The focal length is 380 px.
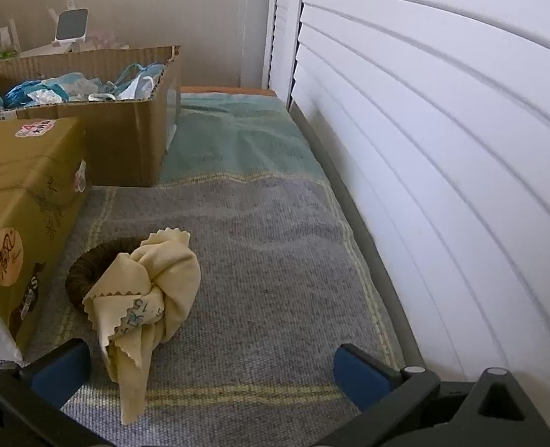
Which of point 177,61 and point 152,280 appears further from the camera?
point 177,61

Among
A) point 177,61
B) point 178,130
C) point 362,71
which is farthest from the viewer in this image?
point 178,130

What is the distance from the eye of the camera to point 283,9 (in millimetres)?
688

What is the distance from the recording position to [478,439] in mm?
56

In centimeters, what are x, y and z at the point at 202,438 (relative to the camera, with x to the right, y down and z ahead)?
(-2.4, 7.6, 11.6)

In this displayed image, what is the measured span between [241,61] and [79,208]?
0.816m

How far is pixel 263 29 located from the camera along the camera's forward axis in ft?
2.763

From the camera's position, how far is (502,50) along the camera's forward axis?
0.118 meters

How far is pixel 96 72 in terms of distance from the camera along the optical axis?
30.2 cm

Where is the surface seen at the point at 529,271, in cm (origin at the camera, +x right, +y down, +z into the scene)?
(9.0, 1.4, 11.0)

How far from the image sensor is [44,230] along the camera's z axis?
0.152 m

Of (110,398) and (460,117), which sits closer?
(110,398)

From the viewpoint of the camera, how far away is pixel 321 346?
0.518 feet

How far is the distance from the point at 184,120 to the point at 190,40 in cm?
65.1

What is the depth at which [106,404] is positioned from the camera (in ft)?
0.396

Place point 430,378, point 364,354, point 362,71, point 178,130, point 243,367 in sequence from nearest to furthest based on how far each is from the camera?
1. point 430,378
2. point 364,354
3. point 243,367
4. point 362,71
5. point 178,130

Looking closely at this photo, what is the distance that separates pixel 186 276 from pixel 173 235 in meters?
0.020

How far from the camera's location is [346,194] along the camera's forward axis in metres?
0.285

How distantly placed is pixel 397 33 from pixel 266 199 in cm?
13.3

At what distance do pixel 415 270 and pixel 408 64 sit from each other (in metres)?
0.113

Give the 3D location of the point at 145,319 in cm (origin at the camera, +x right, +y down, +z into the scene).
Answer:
(-4.6, 3.4, 12.8)

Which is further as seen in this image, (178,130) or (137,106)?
(178,130)

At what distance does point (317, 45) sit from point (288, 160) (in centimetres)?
15.8
